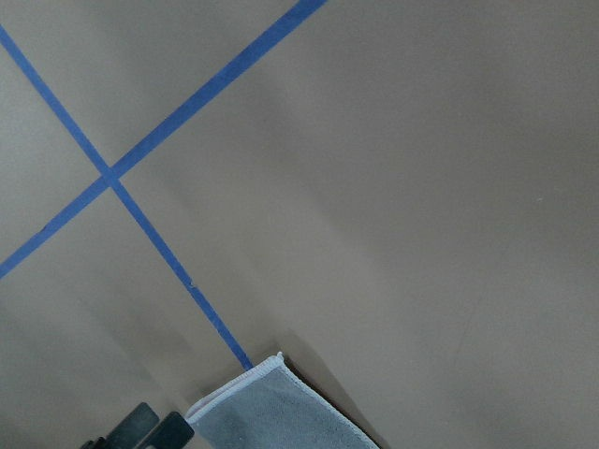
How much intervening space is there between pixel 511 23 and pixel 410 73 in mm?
55

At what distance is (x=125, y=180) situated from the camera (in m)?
0.324

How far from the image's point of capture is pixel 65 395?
17.17 inches

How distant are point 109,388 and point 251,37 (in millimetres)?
346

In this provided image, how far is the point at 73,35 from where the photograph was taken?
0.296 m

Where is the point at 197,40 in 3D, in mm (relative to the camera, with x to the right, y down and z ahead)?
(-65, -115, 272)

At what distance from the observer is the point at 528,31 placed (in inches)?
8.73

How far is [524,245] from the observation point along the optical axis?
0.260 metres

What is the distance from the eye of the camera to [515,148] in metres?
0.243

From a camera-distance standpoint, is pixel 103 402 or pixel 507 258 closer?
pixel 507 258

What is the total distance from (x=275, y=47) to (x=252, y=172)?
0.266 feet

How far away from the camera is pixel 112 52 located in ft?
0.958

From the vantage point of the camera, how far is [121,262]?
1.160 ft

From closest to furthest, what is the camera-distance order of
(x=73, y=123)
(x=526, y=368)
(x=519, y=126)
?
(x=519, y=126), (x=526, y=368), (x=73, y=123)

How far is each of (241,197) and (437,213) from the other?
5.15 inches

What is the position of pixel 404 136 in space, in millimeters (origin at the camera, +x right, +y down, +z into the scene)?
(63, -52, 257)

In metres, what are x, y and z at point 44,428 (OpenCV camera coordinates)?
(-0.278, 0.225, 0.468)

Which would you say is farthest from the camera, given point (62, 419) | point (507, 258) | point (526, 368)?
point (62, 419)

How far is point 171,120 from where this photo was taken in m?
0.296

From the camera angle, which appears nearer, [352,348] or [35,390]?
[352,348]

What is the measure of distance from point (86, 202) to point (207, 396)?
0.192 metres

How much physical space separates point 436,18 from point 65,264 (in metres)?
0.343
